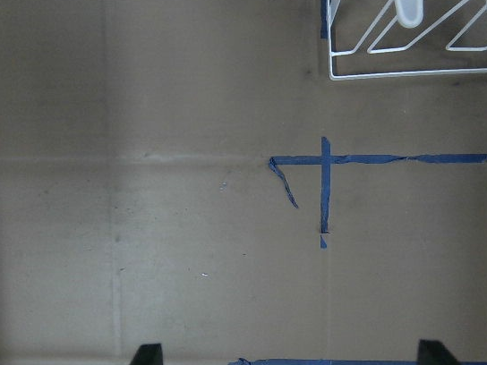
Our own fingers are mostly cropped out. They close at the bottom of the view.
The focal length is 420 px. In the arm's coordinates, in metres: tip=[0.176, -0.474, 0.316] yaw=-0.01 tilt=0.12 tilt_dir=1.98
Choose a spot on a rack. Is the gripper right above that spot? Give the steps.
Rack: pixel (424, 72)
Where the gripper would land: (282, 250)
Gap right in the picture ≈ 0.160 m
Gap up in the picture ≈ 0.199 m
Picture right, in the arm's axes = (cos(yaw), sin(yaw)) = (cos(-0.01), sin(-0.01)) = (1.000, -0.010)
Picture up, in the arm's axes = (-sin(yaw), cos(yaw)) = (0.010, 1.000)
Move = gap right · picture right + gap up · picture up = 0.160 · (1.000, -0.010) + 0.199 · (0.010, 1.000) = (0.162, 0.197) m
New position = tip + move = (0.176, -0.474) + (0.162, 0.197) = (0.338, -0.277) m
Length of the move = √(0.162² + 0.197²) = 0.255 m
Lined up (within 0.02 m)? 0.255 ≥ 0.02, so no
